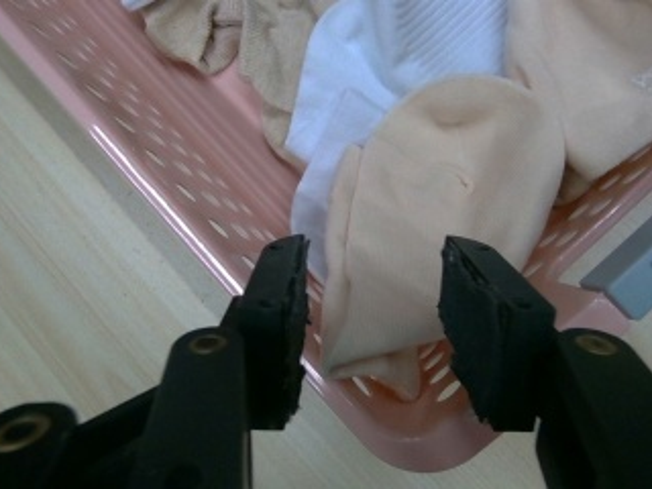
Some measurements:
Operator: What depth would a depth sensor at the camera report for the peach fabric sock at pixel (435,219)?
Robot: 0.126m or so.
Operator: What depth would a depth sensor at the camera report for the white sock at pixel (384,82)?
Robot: 0.171m or so.
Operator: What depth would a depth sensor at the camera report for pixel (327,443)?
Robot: 0.192m or so.
